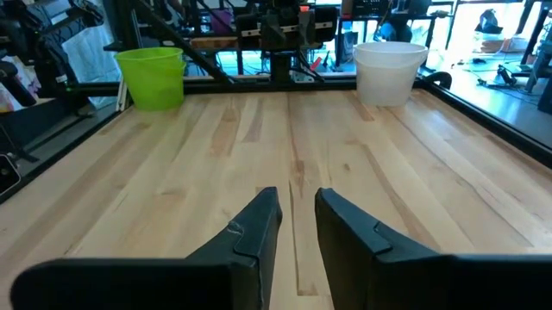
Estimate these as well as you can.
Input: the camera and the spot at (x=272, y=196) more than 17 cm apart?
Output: no
